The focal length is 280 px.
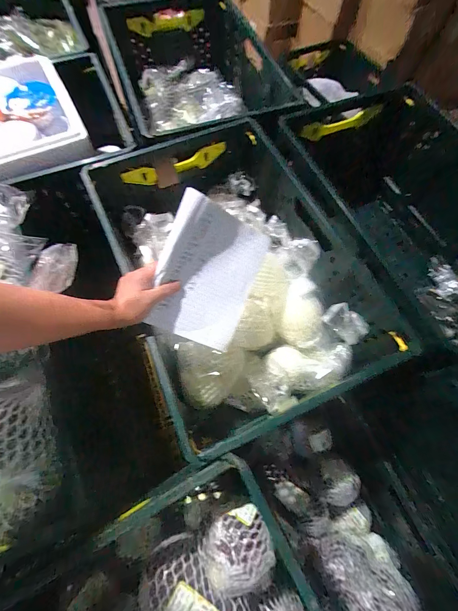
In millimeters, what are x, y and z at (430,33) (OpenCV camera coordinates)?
(894, -1204, 1227)

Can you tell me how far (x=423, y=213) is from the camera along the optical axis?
825 millimetres

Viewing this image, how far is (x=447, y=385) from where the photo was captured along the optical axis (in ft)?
1.938

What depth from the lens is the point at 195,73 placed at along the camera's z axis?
0.969 metres

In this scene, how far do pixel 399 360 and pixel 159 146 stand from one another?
2.047 feet

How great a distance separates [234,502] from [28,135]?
2.655 ft

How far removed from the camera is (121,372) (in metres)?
0.545

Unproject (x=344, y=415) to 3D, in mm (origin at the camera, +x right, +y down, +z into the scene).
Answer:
(332, 316, 797)

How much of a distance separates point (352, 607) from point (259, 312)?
0.640 m

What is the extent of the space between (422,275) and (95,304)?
90.9 centimetres

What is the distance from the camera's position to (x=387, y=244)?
0.897 m

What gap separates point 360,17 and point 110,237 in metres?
1.668

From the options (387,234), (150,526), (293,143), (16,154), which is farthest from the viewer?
(387,234)

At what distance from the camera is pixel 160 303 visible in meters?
0.430

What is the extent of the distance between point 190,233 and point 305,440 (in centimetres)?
70.3

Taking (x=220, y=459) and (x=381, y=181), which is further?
(x=381, y=181)

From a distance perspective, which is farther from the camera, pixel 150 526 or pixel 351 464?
pixel 351 464

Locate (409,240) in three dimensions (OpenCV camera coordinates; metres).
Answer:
(0.561, -0.202, 0.863)

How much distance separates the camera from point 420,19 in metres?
1.198

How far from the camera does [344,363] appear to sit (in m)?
0.542

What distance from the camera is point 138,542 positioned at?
0.472 meters

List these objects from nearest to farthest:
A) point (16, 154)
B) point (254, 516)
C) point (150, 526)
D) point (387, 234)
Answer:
point (254, 516)
point (150, 526)
point (16, 154)
point (387, 234)
